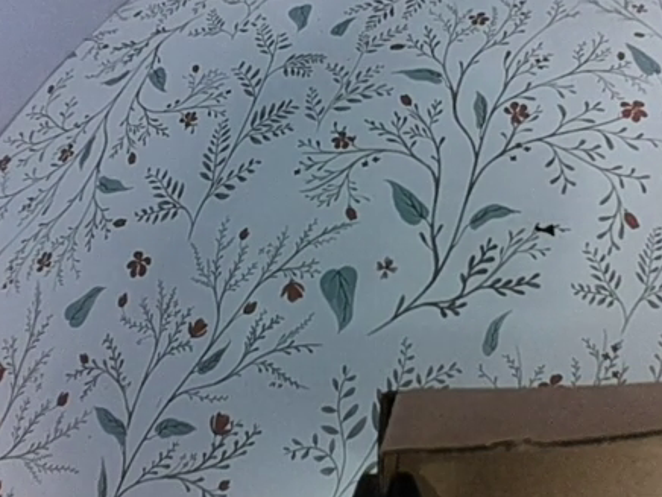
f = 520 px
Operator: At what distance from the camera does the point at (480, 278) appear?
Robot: 249 millimetres
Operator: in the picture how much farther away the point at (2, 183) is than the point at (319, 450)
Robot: 132 millimetres
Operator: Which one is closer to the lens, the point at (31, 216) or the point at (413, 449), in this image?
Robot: the point at (413, 449)
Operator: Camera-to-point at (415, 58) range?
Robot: 323 millimetres
